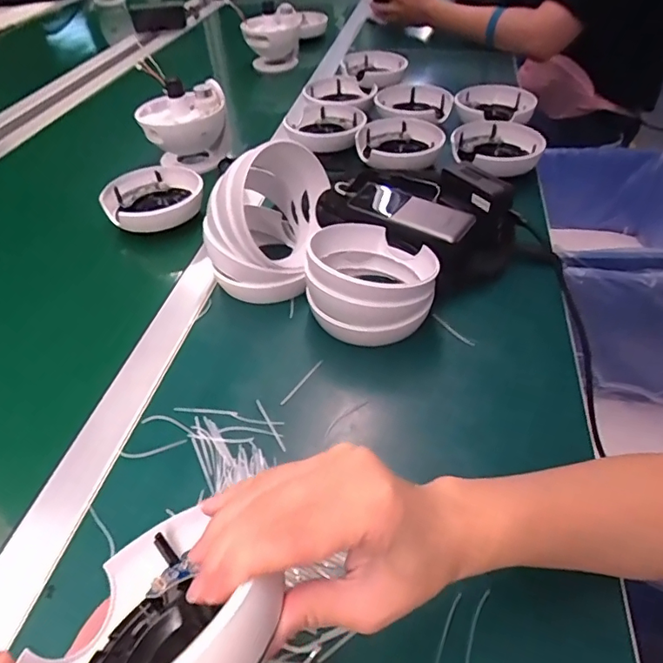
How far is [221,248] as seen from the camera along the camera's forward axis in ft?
1.52

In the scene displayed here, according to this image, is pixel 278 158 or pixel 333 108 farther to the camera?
pixel 333 108

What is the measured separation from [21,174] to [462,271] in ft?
2.51

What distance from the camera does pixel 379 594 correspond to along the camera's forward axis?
7.99 inches

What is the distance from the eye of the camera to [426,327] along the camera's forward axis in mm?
467

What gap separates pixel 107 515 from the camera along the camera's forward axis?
345 millimetres

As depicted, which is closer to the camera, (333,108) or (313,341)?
(313,341)

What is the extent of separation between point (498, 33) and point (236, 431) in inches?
42.37

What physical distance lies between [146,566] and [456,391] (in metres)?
0.26

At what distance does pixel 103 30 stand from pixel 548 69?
1478mm

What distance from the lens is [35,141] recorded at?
2.775 ft

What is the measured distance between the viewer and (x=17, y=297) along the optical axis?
0.88 metres

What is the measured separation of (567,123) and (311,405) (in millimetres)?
1188

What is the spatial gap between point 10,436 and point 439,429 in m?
0.83

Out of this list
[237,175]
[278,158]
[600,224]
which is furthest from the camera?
[600,224]

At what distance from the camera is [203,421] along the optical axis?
395 mm

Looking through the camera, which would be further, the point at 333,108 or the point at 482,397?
the point at 333,108

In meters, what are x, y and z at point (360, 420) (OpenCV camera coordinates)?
(0.023, 0.070, 0.392)

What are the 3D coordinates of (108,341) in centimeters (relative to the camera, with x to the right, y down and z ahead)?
(-42.3, 1.9, 95.1)

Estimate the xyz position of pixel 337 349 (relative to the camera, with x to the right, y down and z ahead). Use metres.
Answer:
(0.005, 0.016, 0.449)

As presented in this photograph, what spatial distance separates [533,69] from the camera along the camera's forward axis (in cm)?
127.5

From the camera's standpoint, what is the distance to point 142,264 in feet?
3.02

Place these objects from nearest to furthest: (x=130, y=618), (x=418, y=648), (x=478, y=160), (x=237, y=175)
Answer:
(x=130, y=618)
(x=418, y=648)
(x=237, y=175)
(x=478, y=160)
